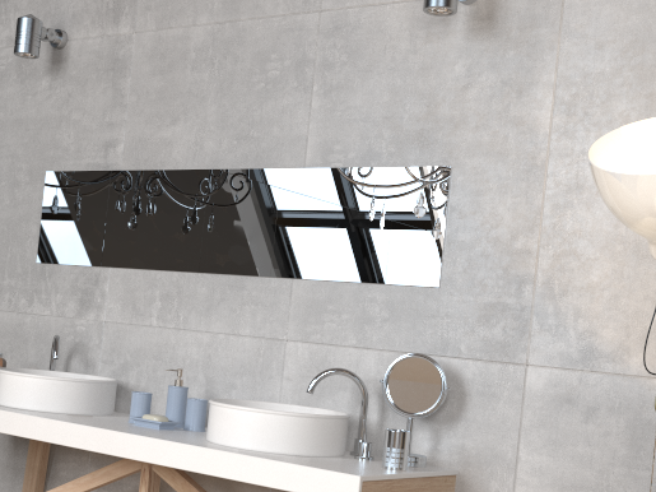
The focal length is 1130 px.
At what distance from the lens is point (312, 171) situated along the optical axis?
3.85 m

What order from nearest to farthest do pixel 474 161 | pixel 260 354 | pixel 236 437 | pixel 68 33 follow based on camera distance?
pixel 236 437 → pixel 474 161 → pixel 260 354 → pixel 68 33

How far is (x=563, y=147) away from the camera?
11.1ft

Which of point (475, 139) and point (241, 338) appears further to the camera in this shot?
point (241, 338)

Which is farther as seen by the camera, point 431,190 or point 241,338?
point 241,338

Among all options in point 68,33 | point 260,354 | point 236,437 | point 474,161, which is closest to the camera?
point 236,437

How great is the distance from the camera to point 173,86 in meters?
4.26

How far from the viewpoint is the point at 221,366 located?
13.0 ft

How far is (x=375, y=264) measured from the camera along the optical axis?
145 inches

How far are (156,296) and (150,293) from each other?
29mm

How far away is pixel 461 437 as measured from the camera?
343 cm

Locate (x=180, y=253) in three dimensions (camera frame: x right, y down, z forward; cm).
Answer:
(-54, 3, 413)

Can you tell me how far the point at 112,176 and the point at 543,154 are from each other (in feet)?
5.74

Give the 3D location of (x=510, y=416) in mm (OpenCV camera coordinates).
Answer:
(535, 502, 3360)

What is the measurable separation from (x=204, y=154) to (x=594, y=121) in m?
1.45

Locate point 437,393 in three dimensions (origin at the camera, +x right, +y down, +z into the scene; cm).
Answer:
(33, 44, 339)

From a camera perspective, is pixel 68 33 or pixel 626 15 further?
pixel 68 33

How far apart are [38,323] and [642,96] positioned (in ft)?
8.19

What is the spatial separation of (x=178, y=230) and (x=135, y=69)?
693mm

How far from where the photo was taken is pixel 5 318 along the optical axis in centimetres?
462

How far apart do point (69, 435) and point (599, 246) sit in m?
1.73

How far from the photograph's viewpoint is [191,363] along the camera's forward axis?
4.05 meters

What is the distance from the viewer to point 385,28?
3.78 metres
